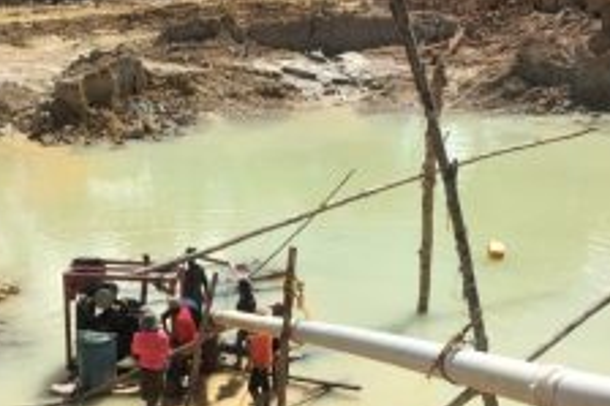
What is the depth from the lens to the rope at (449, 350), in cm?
716.4
